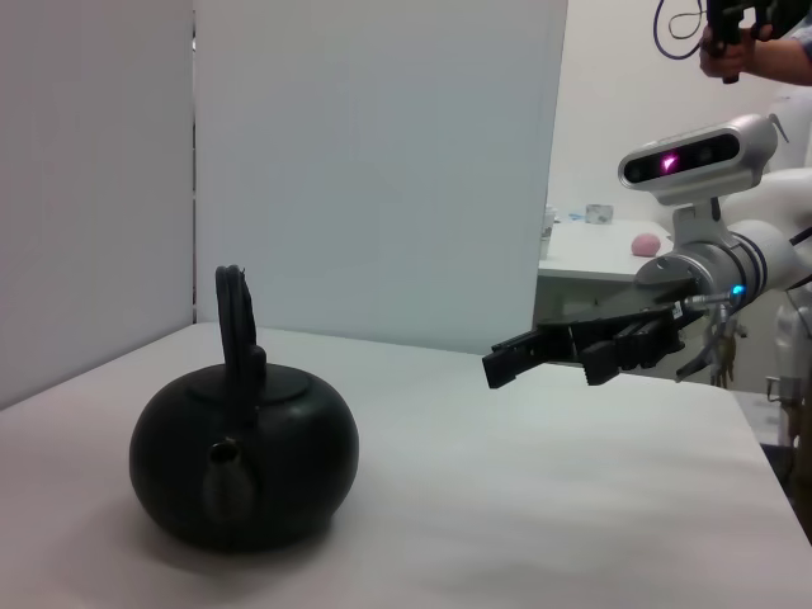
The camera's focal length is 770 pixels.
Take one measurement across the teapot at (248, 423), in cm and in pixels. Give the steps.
True span ≈ 12.3 cm
Endpoints: (170, 382), (353, 479)
Span in the image = sqrt((353 - 170)^2 + (479 - 382)^2) = 207 px
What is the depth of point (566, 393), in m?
0.745
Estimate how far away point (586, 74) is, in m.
2.592
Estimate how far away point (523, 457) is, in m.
0.594
